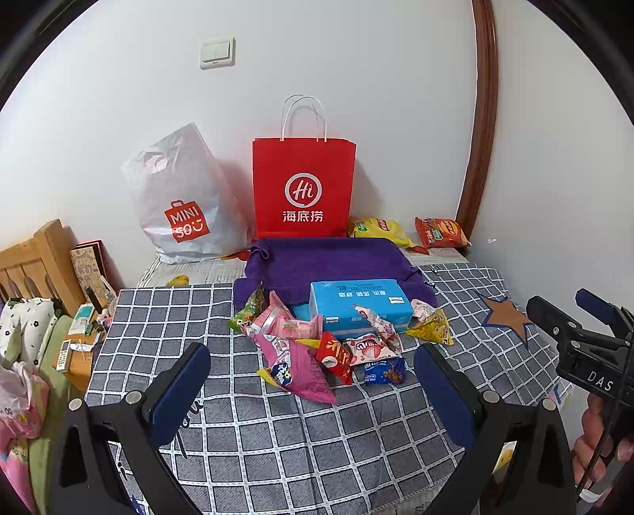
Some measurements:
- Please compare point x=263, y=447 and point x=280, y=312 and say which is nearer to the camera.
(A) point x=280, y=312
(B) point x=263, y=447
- B
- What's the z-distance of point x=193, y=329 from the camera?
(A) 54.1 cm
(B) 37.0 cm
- B
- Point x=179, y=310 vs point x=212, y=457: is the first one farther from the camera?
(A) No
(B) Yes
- B
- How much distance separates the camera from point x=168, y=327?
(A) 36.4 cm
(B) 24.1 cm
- A
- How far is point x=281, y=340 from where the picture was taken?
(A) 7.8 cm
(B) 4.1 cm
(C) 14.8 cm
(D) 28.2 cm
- D
